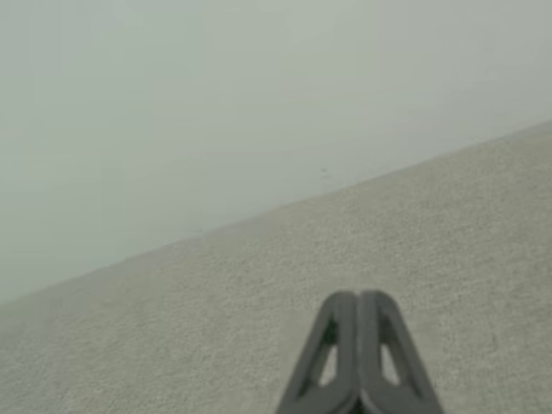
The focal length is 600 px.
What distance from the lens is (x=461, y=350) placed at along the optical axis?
0.799ft

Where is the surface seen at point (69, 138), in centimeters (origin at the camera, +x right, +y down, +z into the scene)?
(-23.2, -7.5, 71.4)

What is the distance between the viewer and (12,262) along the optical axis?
2.670 ft

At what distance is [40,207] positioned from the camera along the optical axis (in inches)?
30.10

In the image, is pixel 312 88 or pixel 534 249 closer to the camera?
pixel 534 249

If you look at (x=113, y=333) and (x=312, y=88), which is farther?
(x=312, y=88)

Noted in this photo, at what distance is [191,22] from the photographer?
24.72 inches

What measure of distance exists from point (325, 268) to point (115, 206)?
449 mm

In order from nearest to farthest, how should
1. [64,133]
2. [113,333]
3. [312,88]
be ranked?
1. [113,333]
2. [312,88]
3. [64,133]

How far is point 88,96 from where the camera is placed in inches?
27.00

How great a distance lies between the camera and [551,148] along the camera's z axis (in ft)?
1.219

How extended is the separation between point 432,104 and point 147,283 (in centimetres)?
34.8

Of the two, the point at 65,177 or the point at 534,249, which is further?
the point at 65,177

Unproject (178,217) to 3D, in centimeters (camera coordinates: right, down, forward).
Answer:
(-11.6, 1.3, 73.5)

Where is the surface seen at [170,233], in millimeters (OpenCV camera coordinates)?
(-129, 33, 747)

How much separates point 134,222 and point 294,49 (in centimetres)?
29.1

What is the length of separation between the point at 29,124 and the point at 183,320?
0.434 m

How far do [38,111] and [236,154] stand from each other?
22.4 cm

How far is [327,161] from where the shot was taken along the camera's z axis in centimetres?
66.8

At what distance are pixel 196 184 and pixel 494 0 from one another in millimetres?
375

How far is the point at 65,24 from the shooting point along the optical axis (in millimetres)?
655

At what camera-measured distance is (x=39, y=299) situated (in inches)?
21.75

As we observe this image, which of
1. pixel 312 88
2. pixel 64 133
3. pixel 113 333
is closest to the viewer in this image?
pixel 113 333
